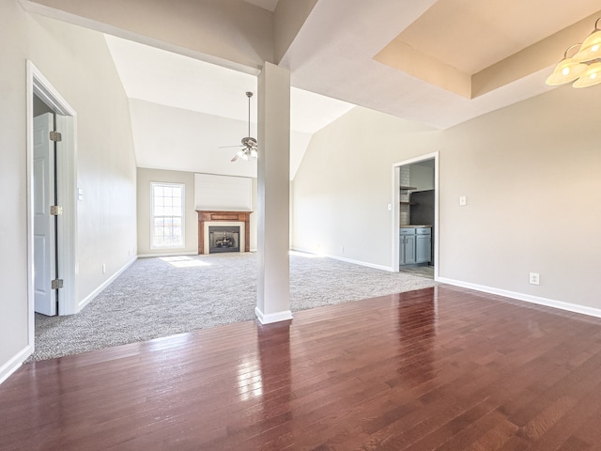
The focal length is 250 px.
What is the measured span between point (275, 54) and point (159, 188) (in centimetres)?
620

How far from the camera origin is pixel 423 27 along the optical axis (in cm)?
244

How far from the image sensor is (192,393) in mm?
1432

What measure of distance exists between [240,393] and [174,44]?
2.65 metres

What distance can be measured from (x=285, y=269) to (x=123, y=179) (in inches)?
172

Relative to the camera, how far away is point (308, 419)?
123cm

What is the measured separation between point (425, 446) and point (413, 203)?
5664mm

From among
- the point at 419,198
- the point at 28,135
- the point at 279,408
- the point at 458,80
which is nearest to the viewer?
the point at 279,408

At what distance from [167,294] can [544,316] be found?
4.33 m

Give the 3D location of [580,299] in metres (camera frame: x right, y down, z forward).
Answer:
(3.01, 0.79, 2.72)

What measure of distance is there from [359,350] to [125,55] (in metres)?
5.26

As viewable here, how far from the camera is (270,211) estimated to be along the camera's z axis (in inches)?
97.8

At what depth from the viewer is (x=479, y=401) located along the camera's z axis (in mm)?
1358

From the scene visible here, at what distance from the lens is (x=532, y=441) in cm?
111

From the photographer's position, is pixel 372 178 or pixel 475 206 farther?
pixel 372 178

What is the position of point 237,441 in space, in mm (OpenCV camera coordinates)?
(-277, 941, 1107)

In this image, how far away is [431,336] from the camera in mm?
2150

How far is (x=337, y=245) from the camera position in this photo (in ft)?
21.2

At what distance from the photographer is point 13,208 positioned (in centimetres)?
167

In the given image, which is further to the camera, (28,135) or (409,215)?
(409,215)

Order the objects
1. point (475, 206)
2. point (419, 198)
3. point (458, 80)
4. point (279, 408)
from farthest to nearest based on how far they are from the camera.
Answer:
1. point (419, 198)
2. point (475, 206)
3. point (458, 80)
4. point (279, 408)

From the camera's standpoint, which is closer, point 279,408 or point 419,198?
point 279,408

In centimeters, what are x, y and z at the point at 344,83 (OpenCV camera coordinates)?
(48, -157, 281)
